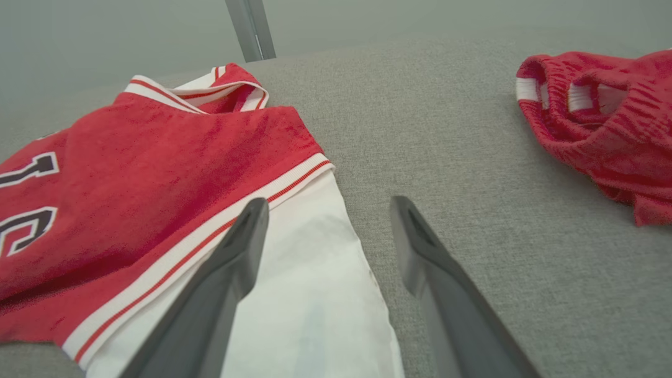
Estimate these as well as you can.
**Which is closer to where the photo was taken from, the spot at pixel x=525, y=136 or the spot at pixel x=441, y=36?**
The spot at pixel x=525, y=136.

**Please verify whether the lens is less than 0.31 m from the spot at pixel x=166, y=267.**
Yes.

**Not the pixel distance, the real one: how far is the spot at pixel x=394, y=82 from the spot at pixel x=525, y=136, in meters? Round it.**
About 0.12 m.

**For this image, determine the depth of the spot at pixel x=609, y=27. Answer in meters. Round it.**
About 0.64 m.

